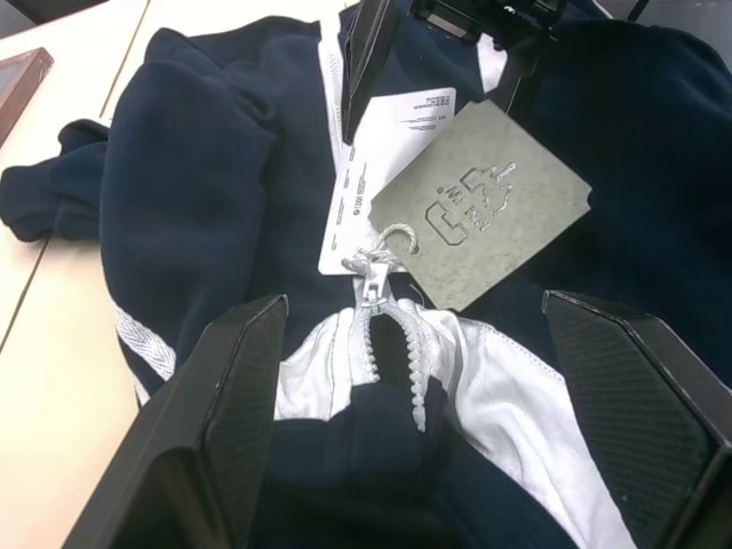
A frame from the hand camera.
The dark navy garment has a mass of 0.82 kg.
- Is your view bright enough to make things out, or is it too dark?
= It is bright enough to make things out clearly.
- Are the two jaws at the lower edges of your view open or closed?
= They are open, with a wide gap between them.
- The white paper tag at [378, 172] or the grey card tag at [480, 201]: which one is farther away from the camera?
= white paper tag
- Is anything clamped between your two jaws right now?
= No, nothing is clamped between my jaws.
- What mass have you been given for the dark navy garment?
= 0.82 kg
